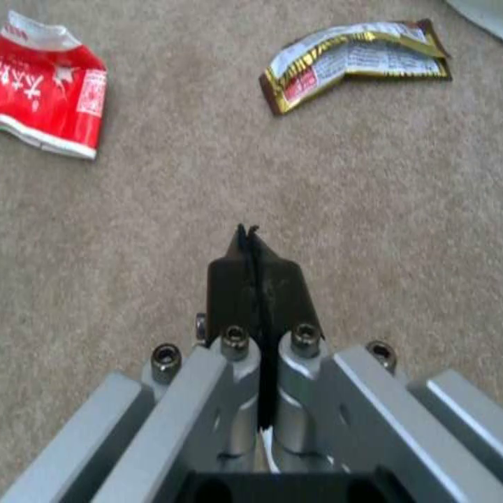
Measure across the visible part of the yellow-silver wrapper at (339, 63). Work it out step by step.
Actual size: about 19.0 cm
Edges: (259, 81), (439, 42)
Size in the image = sqrt((439 - 259)^2 + (81 - 42)^2) = 184 px
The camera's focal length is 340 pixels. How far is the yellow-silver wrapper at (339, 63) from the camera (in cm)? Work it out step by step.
Depth = focal length * actual size / size in the image = 340 * 19.0 / 184 = 35.1 cm
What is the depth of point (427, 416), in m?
0.064
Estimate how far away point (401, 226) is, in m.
0.284
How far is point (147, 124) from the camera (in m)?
0.347
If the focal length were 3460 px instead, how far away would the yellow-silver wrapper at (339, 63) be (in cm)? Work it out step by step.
Depth = focal length * actual size / size in the image = 3460 * 19.0 / 184 = 357.3 cm
